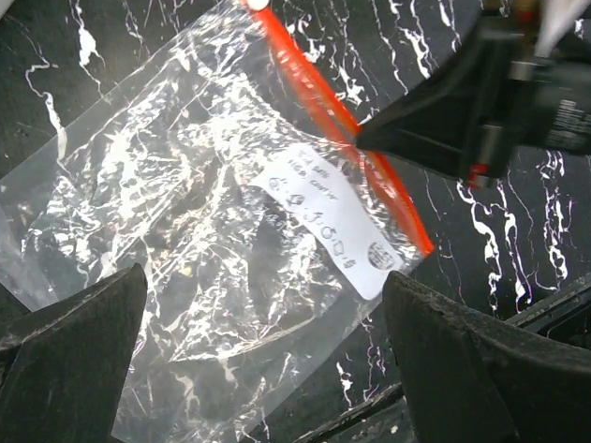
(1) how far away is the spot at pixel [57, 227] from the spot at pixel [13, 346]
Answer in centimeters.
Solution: Around 22.4 centimetres
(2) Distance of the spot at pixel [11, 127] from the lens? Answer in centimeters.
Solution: Around 26.1 centimetres
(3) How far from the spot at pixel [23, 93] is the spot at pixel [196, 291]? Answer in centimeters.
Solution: Around 18.6 centimetres
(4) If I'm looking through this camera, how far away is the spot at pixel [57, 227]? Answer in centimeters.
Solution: Around 26.8 centimetres
